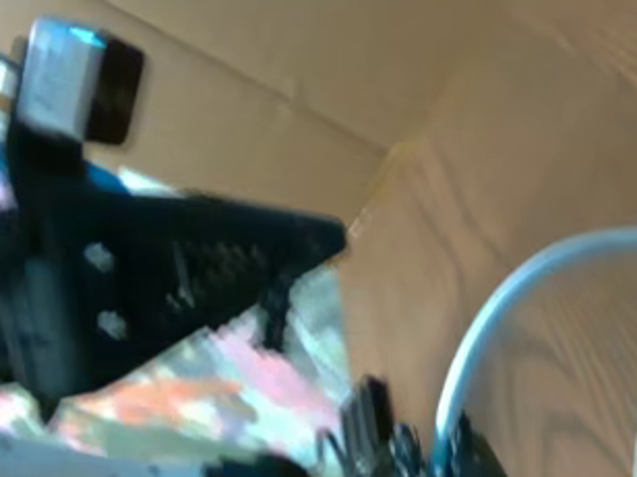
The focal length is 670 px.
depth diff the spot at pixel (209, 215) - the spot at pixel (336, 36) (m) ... -0.66
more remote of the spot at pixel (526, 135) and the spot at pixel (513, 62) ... spot at pixel (513, 62)
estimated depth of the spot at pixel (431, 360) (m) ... 0.64
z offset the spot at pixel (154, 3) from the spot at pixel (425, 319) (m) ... 0.18
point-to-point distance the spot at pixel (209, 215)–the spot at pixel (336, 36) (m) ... 0.72
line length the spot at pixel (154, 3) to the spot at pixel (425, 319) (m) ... 0.52
